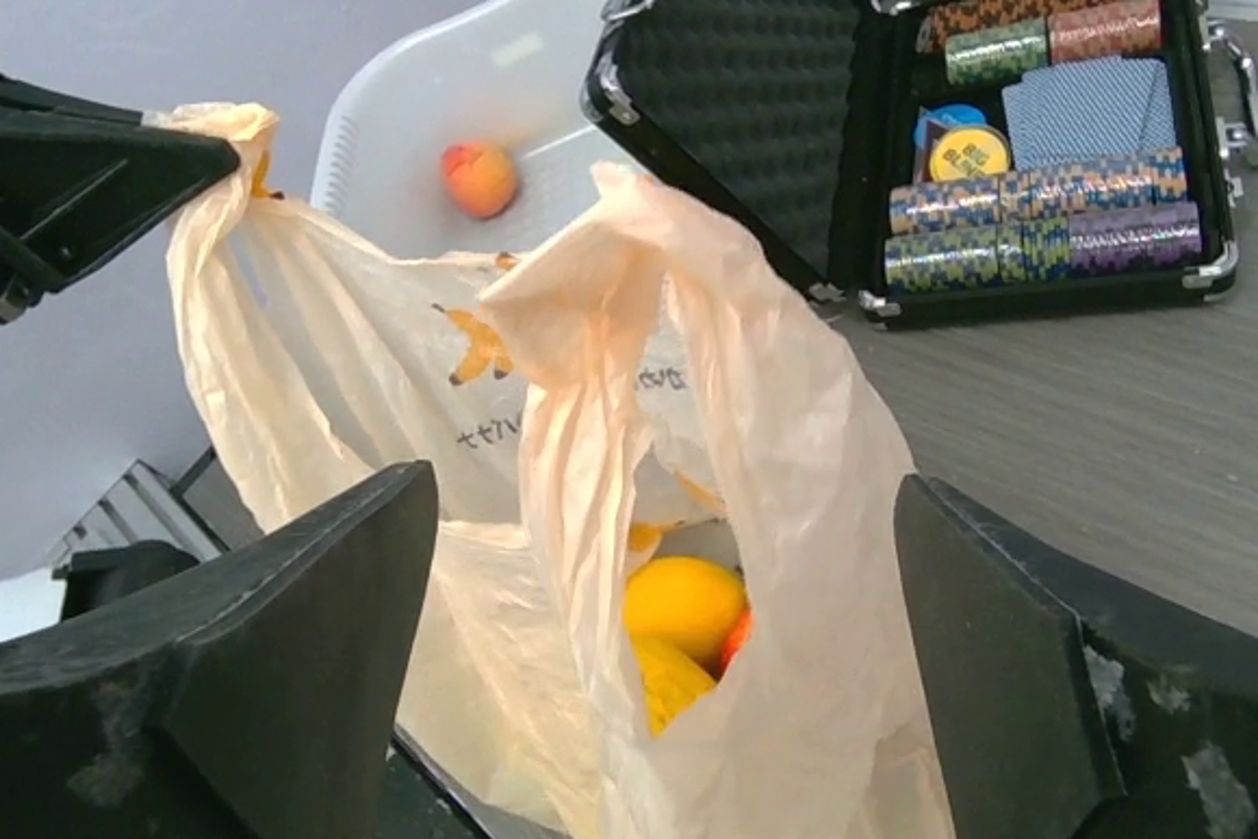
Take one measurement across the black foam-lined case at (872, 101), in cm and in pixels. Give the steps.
Real span ~ 36.2 cm
Opposite edges: (597, 47), (1233, 174)
Span in the image = sqrt((1233 - 597)**2 + (174 - 47)**2) = 649 px
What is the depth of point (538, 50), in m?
0.80
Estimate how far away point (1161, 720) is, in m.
0.07
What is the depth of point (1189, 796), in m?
0.07
